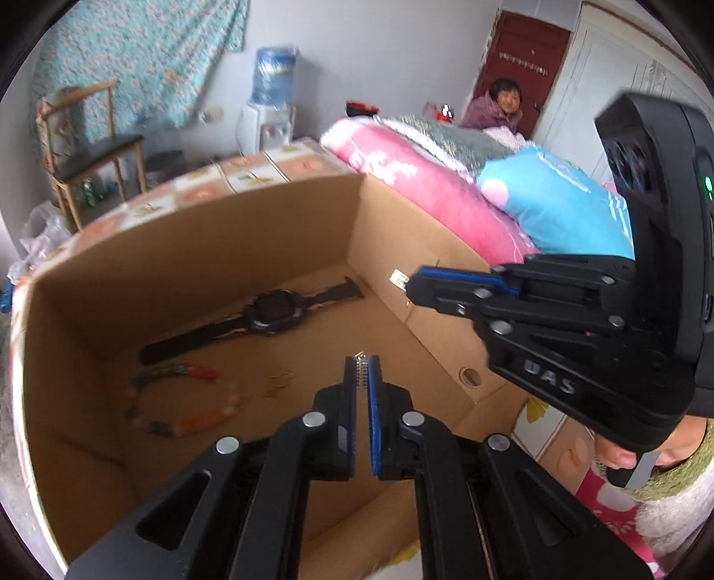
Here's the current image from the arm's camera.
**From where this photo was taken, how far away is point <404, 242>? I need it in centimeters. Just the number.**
23.2

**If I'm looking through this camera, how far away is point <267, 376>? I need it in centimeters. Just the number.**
20.7

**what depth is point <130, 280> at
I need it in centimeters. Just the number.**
15.2

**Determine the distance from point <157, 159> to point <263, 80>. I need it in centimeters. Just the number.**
70.7

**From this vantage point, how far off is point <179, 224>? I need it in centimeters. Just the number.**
15.9

